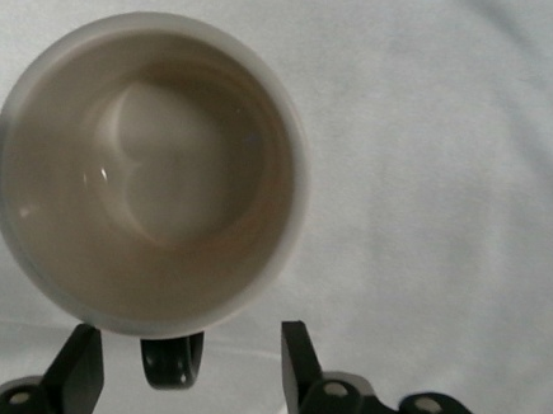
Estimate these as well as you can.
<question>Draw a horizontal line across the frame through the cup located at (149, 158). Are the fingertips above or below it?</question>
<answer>The fingertips appear below the cup located at (149, 158) in the frame.</answer>
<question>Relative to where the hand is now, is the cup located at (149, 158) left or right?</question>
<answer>It's left for the cup located at (149, 158).</answer>
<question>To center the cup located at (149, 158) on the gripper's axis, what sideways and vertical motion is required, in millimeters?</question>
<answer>It's 20mm left and 57mm up in the gripper's frame.</answer>
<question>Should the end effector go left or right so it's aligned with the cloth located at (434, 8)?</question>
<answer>Going by the photo, right.</answer>
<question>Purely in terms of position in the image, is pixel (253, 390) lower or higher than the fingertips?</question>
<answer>In the image, pixel (253, 390) appears lower than the fingertips.</answer>
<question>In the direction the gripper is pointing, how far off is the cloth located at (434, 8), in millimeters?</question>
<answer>64mm ahead.</answer>
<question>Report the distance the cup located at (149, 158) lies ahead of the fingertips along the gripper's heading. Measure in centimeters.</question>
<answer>Around 4.7cm forward.</answer>
